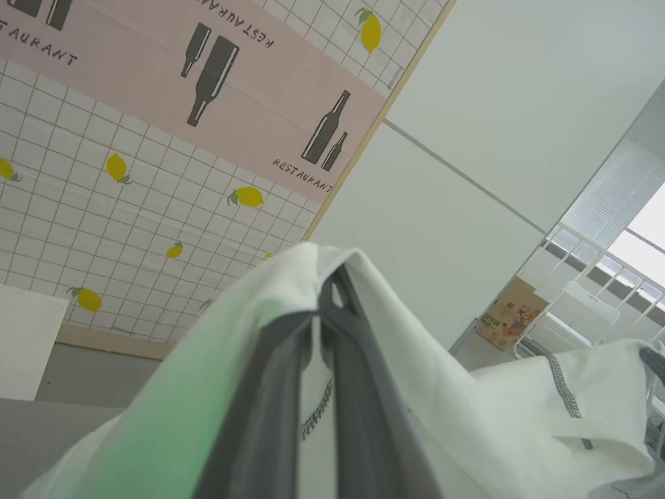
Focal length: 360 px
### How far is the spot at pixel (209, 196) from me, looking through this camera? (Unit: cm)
79.6 centimetres.

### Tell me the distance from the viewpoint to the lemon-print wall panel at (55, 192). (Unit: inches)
26.1 inches.

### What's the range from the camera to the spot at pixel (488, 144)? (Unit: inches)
50.8 inches.

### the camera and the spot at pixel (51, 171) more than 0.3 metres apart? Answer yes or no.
Yes.

